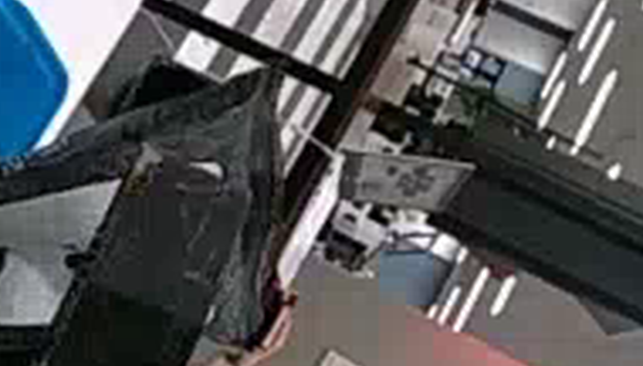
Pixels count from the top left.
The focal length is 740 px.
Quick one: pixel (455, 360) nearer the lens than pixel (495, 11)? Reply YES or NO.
YES
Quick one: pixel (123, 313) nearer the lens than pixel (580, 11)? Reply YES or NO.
YES
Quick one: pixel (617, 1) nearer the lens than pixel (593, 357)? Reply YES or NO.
NO
